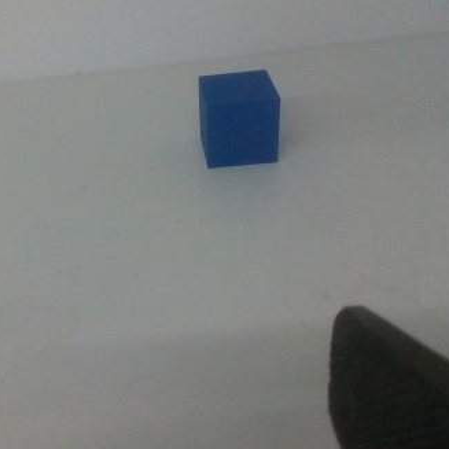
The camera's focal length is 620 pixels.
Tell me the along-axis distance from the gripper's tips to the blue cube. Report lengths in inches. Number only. 12
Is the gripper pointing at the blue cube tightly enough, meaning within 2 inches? No
